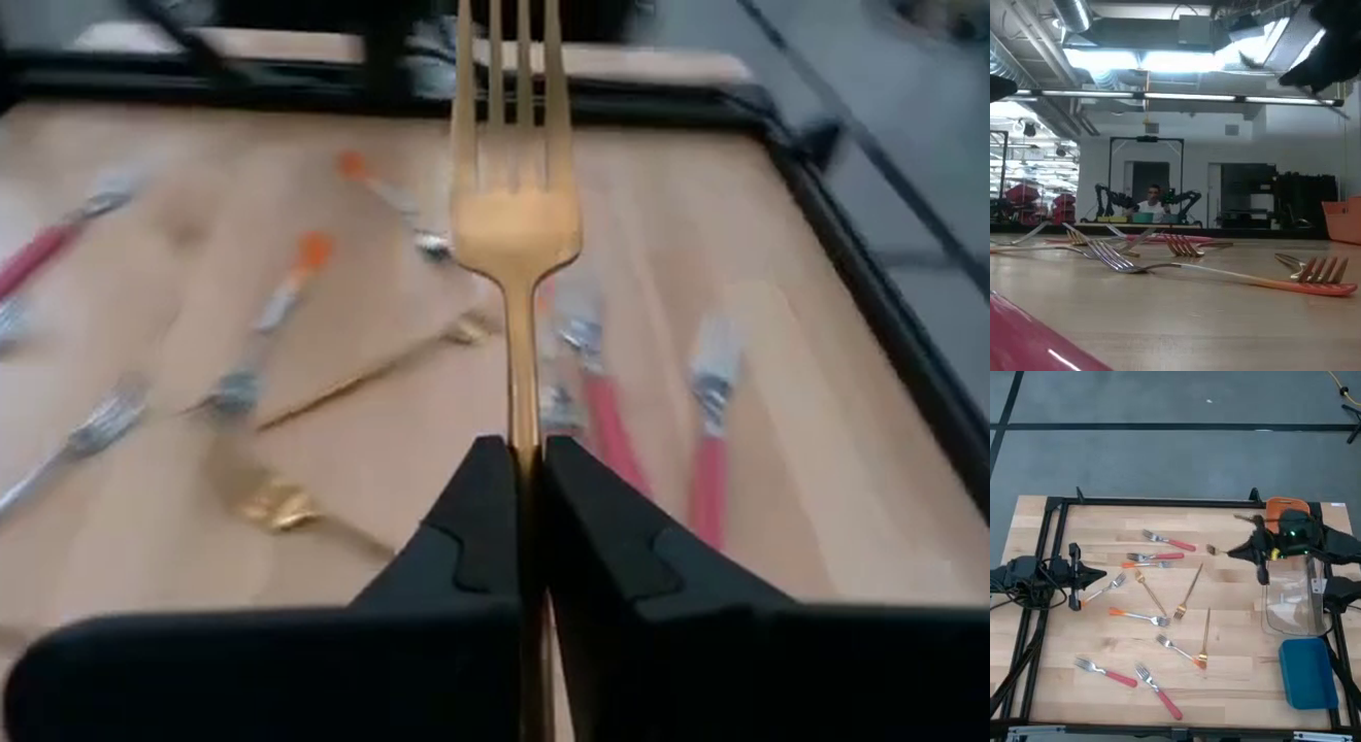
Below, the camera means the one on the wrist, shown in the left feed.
the thin all-gold fork near (510, 147) distance from the spot at pixel (911, 434)	39.7 centimetres.
depth of the thin all-gold fork near (510, 147)	12.1 centimetres.
the spot at pixel (885, 240) → the spot at pixel (937, 600) length	216.0 centimetres.
the spot at pixel (937, 600) depth (from camera)	34.4 centimetres.
the spot at pixel (929, 559) depth (from camera)	35.9 centimetres.
